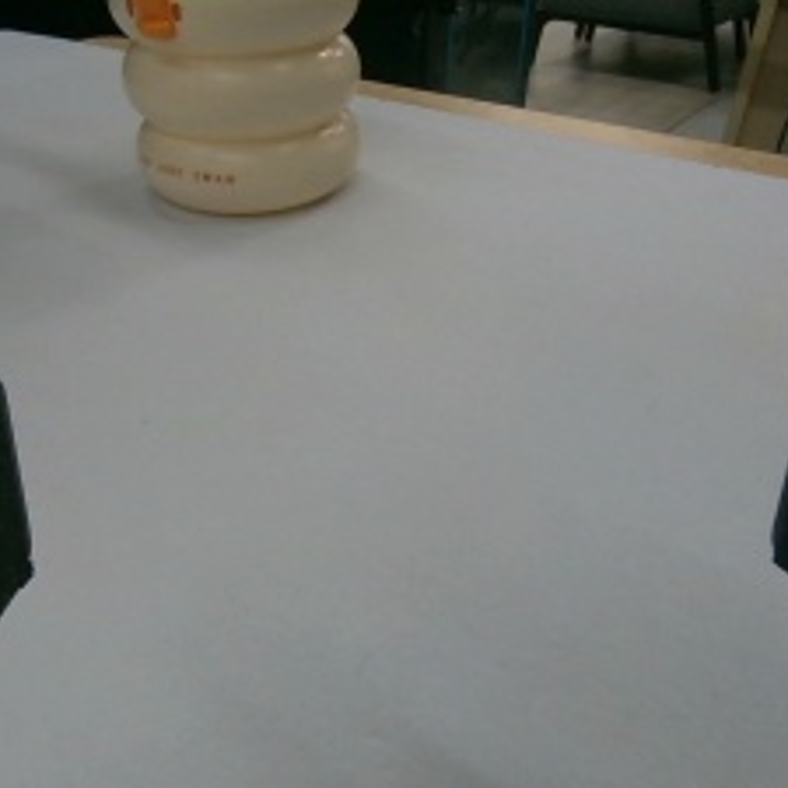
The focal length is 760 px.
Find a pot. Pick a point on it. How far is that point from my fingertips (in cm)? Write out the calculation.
Where the fingertips would meet: at (405, 464), depth ≈ 11.2 cm
Pot: at (246, 106), depth ≈ 30.2 cm
Forward = object depth - fingertip depth = 30.2 - 11.2 = 19.0 cm
Right of the fingertips ≈ -4.8 cm
Down from the fingertips ≈ -13.1 cm
Total distance = √(forward² + right² + down²) = √(19.0² + (-4.8)² + (-13.1)²) = 23.6 cm
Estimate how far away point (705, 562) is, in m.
0.176
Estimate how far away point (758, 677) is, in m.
0.152
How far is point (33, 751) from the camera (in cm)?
14.3
